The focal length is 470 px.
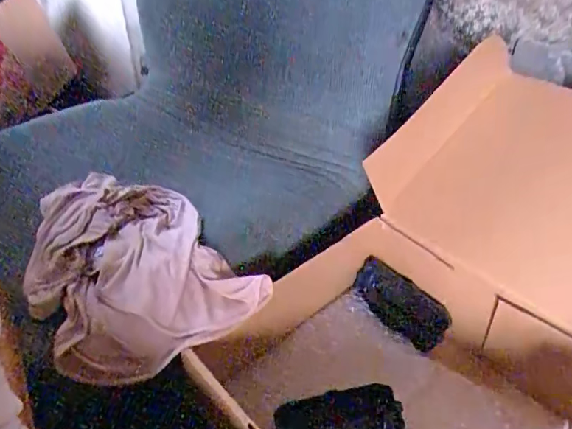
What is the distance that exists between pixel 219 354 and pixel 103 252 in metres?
0.148

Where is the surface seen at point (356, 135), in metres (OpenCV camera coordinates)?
(0.087, -0.097, 0.586)

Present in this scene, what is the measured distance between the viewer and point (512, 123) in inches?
23.05

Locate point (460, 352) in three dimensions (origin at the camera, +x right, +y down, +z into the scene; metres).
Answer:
(0.177, 0.140, 0.478)

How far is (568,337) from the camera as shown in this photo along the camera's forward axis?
406 millimetres

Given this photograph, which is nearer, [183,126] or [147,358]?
[147,358]

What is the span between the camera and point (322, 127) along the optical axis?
60.0 centimetres

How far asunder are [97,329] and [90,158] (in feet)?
1.698

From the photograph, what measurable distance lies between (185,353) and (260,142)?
1.149 feet

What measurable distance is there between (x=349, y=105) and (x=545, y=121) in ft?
0.865

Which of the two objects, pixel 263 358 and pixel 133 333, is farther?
pixel 263 358

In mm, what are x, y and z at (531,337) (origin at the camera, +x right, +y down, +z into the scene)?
(222, 112, 429)

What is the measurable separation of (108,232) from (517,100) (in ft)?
1.612

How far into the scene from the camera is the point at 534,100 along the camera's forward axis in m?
0.572

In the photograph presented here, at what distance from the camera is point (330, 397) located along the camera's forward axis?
0.431 meters

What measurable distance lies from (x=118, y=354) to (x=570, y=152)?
1.879ft

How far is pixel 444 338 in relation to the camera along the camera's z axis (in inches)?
19.25

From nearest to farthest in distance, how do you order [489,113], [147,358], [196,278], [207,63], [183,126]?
[147,358], [196,278], [207,63], [489,113], [183,126]

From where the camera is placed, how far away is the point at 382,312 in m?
0.517

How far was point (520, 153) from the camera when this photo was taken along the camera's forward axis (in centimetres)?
60.8

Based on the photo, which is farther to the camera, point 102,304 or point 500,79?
point 500,79

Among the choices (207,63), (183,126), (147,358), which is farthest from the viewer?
(183,126)

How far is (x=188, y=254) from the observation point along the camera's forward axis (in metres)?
0.446
